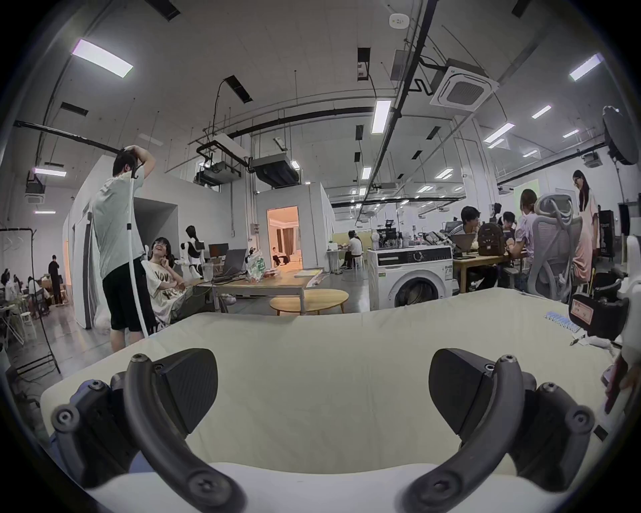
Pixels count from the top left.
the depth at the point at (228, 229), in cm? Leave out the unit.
569.5
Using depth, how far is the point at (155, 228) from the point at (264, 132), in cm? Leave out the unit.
457.1
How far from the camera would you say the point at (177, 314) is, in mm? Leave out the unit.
1252
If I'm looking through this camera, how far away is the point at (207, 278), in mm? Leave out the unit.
1147
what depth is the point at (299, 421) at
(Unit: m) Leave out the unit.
0.288
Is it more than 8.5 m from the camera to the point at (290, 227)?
No.
